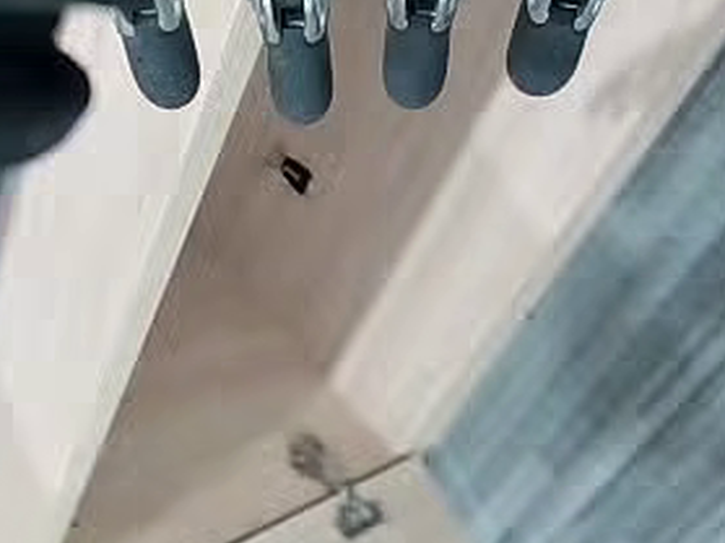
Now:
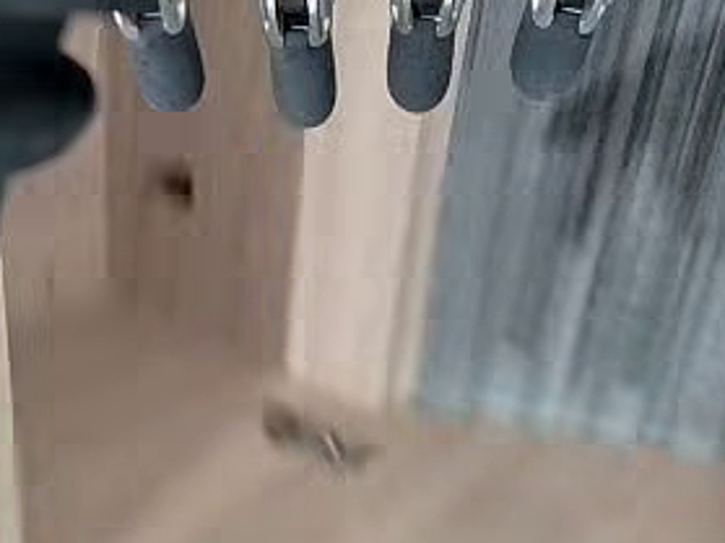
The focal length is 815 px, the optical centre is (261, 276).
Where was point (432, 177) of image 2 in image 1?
[539, 285]
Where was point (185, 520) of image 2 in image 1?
[194, 534]
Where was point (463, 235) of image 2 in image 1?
[543, 348]
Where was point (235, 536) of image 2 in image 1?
out of view
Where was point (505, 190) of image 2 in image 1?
[602, 330]
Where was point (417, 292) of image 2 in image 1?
[476, 373]
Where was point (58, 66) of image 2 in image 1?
on the gripper
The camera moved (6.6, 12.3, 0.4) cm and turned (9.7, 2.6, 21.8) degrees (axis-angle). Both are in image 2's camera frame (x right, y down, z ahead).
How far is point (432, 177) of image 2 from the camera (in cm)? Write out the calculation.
In image 1: (539, 285)
Lens distortion: small
Corrected for the turn = (539, 285) rotated by (-9.7, -2.6, -21.8) degrees = (510, 323)
Disparity in y = 323 − 177 = 146 px
Pixels from centre = 323 − 276 = 47 px
Depth = (focal length × move down − pixels from centre × move ahead) ÷ disparity = (815 × 12.3 − 47 × 0.4) ÷ 146 = (10024.5 − 18.8) ÷ 146 = 10005.7 ÷ 146 = 68.5 cm
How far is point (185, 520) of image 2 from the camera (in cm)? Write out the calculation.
In image 1: (194, 534)
Lens distortion: small
Corrected for the turn = (194, 534) rotated by (-9.7, -2.6, -21.8) degrees = (287, 708)
Disparity in y = 708 − 520 = 188 px
Pixels from centre = 708 − 276 = 432 px
Depth = (focal length × move down − pixels from centre × move ahead) ÷ disparity = (815 × 12.3 − 432 × 0.4) ÷ 188 = (10024.5 − 172.8) ÷ 188 = 9851.7 ÷ 188 = 52.4 cm
